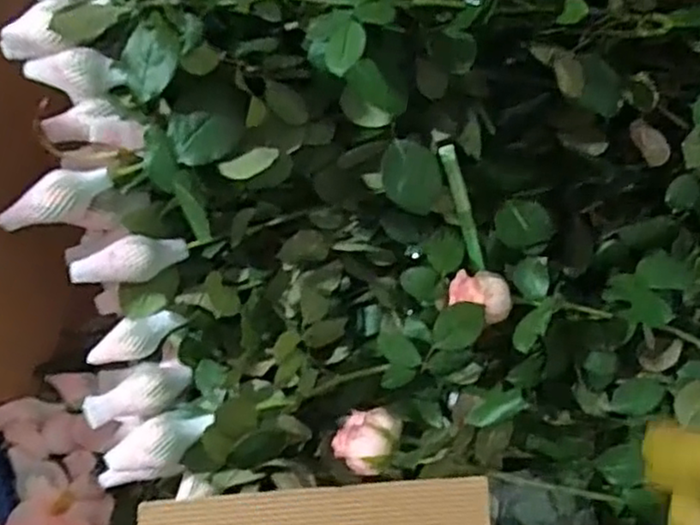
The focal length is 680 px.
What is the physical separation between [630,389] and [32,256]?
0.559 metres

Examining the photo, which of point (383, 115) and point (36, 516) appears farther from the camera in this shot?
point (36, 516)

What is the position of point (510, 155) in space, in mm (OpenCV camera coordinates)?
(137, -91, 577)

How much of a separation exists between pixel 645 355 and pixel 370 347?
0.235 m

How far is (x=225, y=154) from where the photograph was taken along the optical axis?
0.508 meters

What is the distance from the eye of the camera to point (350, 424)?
0.556m

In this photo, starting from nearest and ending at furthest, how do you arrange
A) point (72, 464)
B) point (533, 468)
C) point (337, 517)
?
point (337, 517) < point (533, 468) < point (72, 464)

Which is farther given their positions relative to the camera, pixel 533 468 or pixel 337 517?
pixel 533 468

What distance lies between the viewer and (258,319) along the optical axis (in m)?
0.559

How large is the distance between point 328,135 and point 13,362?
384 millimetres

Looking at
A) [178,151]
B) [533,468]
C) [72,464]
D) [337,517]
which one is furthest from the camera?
[72,464]

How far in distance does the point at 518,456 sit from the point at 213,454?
0.245 metres

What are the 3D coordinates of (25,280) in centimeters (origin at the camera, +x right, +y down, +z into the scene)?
(-30.8, 1.7, 66.0)

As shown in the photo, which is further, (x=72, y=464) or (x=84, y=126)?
(x=72, y=464)

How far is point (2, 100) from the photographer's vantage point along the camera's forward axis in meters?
0.655

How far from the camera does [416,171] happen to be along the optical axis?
524mm

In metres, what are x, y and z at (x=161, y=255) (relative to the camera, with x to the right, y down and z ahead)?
(-0.150, -0.006, 0.553)

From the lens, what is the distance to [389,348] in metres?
0.562

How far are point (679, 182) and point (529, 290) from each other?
18.0 cm

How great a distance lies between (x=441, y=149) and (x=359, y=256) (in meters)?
0.114

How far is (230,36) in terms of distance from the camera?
1.921 ft

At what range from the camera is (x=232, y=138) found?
1.677ft

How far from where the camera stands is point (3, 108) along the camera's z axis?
650 millimetres
